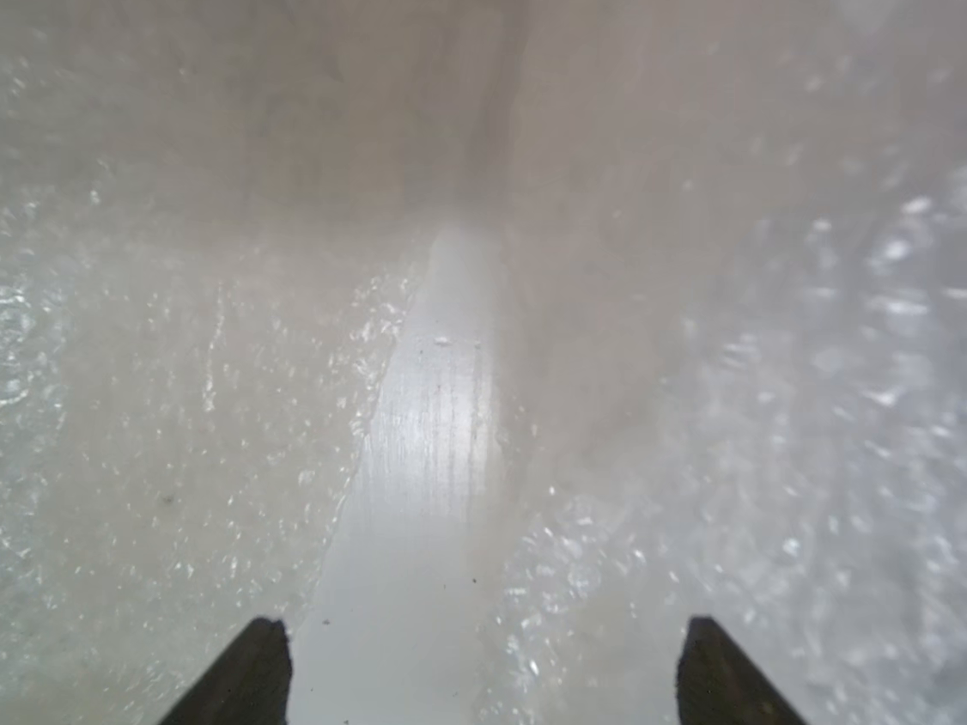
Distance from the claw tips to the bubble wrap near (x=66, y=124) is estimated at 0.15 m.
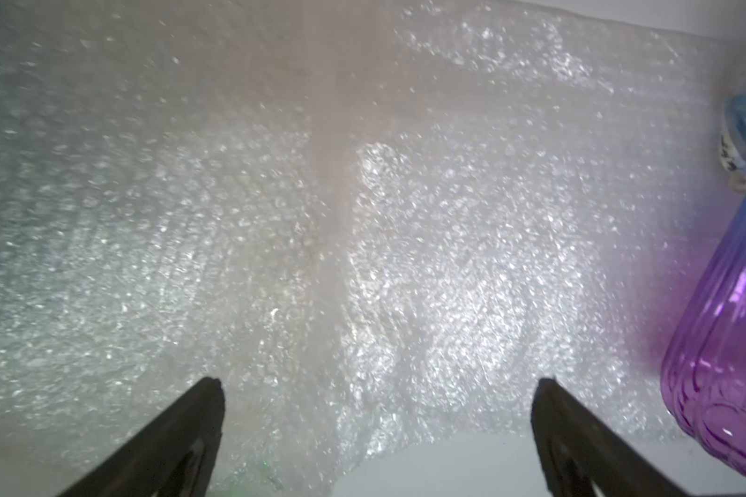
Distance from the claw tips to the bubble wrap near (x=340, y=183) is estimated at 0.14 m.
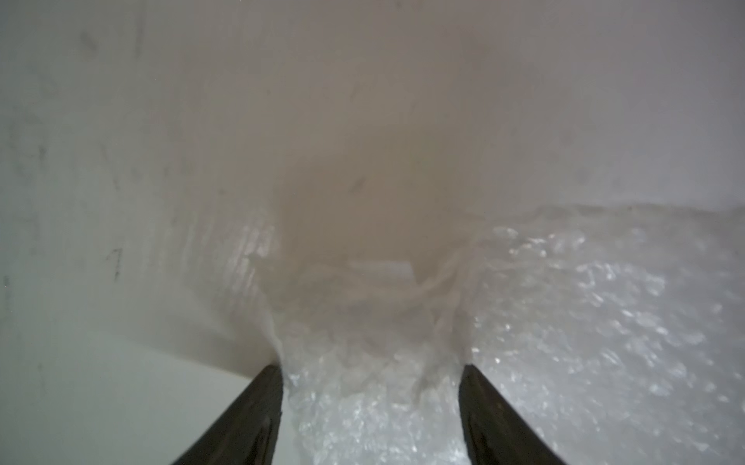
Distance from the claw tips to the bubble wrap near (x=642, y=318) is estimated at 0.10 m.
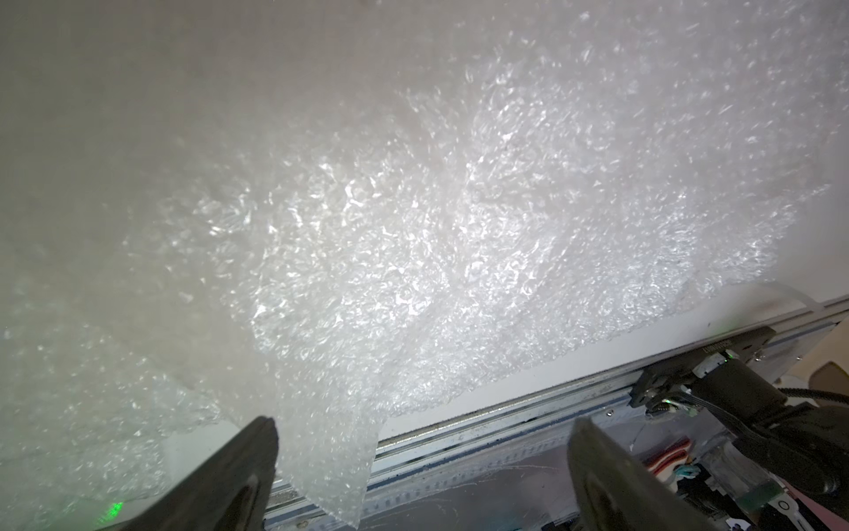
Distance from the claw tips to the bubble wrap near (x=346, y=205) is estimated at 0.09 m.
